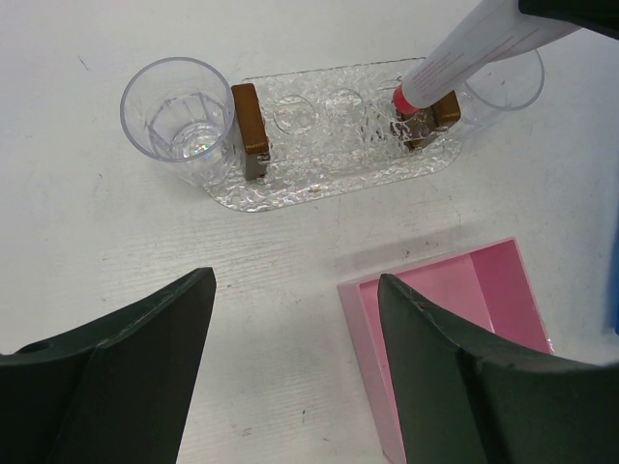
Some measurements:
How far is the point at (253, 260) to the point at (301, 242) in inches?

around 1.9 inches

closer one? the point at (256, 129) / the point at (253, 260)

the point at (256, 129)

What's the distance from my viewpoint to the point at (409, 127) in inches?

around 13.2 inches

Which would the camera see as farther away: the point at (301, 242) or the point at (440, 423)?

the point at (301, 242)

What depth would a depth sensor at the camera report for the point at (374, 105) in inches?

around 15.9 inches

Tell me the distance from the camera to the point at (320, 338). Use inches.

around 14.2 inches

